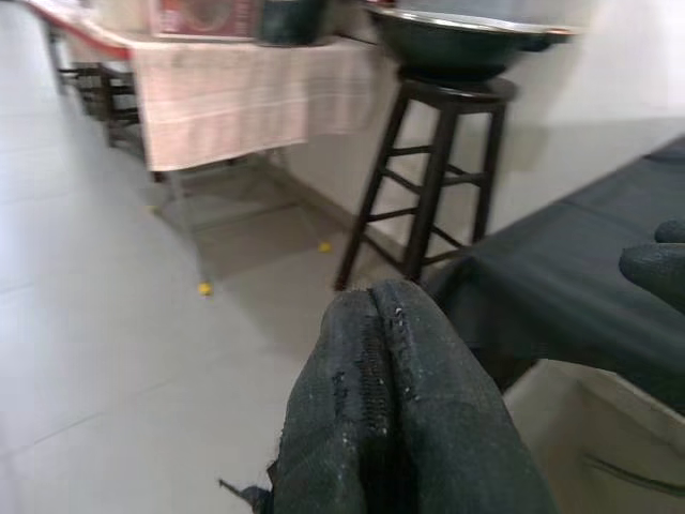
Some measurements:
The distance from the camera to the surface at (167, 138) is 78.5 centimetres.
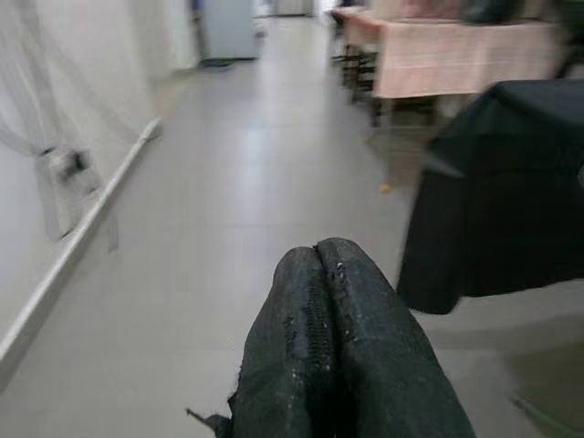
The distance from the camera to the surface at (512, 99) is 52.7 centimetres.
